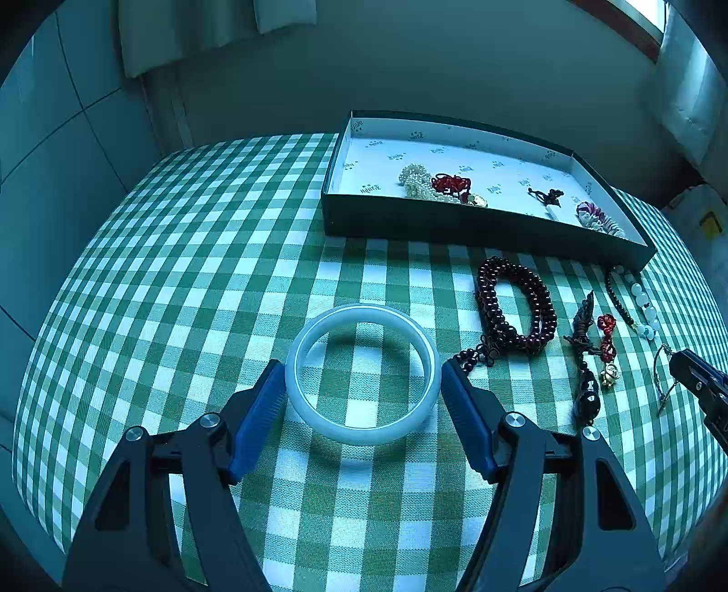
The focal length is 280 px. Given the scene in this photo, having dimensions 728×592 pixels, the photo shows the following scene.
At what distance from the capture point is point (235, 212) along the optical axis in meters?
0.212

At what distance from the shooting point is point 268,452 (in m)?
0.108

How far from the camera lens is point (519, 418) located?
0.071 meters

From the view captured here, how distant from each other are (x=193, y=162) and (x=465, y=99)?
0.515m

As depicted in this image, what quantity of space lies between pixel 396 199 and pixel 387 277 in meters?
0.048

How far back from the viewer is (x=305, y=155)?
27.4 centimetres

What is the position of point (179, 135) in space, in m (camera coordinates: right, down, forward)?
(-0.454, -0.391, 0.489)

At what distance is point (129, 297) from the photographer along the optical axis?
6.16 inches

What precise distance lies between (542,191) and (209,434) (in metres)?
0.349

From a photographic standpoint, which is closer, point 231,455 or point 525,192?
point 231,455

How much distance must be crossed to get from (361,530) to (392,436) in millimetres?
49

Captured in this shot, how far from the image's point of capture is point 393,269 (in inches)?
6.89

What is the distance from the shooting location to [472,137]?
0.299 meters

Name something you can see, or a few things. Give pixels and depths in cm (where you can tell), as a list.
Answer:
- dark green tray (478, 223): 17.2 cm
- pale jade bangle (363, 374)
- dark red bead bracelet (514, 310)

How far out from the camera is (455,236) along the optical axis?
184mm

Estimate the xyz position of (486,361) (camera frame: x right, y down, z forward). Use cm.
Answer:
(6.5, 3.5, 13.7)

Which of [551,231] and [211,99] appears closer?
[551,231]

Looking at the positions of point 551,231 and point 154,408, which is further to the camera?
point 551,231
